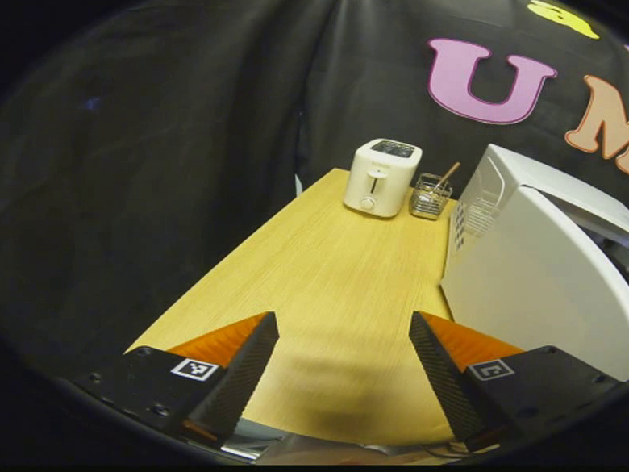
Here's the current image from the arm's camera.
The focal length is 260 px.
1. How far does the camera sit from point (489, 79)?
15.3 inches.
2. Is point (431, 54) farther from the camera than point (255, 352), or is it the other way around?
Point (431, 54).
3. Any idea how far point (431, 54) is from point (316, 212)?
20.7 inches.
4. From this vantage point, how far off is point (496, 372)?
2.4 inches.
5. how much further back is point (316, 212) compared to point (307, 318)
7.9 inches.
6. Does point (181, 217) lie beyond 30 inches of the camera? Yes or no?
No.
